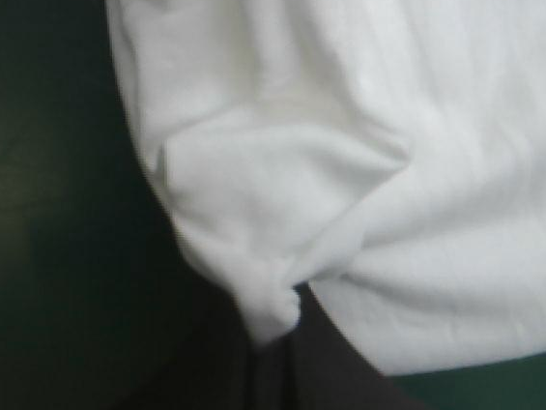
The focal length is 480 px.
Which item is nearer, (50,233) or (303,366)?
(303,366)

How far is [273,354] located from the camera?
96mm

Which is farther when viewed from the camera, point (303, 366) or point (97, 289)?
point (97, 289)

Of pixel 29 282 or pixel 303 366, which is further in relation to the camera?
pixel 29 282

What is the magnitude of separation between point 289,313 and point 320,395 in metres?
0.025

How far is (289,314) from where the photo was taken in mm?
93

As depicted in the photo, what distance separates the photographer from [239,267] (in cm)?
9.6

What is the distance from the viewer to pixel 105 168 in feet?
0.338

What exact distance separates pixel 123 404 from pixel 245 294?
0.106 feet

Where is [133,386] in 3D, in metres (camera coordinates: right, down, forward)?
(-0.034, 0.044, 0.118)

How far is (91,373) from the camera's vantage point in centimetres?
11.7

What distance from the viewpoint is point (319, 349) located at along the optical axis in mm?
82

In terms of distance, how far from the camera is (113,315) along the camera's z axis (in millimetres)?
113

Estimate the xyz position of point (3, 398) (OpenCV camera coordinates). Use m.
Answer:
(-0.063, 0.045, 0.115)

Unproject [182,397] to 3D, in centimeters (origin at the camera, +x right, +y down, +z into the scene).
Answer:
(-1.2, 2.6, 6.8)

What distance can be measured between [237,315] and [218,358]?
0.013 metres

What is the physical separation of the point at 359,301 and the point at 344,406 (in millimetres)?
63

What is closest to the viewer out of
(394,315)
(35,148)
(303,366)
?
(303,366)

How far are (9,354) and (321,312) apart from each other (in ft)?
0.243

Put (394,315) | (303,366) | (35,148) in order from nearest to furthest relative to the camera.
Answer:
(303,366) < (35,148) < (394,315)

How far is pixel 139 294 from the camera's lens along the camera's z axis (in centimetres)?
11.2

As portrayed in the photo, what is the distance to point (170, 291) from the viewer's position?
11.3 centimetres
